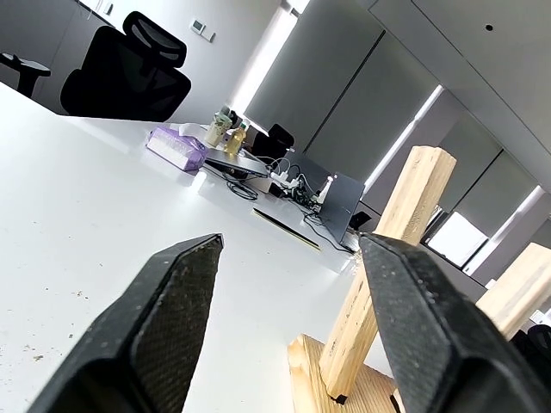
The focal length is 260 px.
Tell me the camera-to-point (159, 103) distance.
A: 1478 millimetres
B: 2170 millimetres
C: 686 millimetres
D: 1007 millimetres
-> A: 1478 millimetres
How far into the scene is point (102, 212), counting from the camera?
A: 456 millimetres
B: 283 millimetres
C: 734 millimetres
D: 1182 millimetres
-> B: 283 millimetres
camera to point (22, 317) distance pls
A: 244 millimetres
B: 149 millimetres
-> B: 149 millimetres
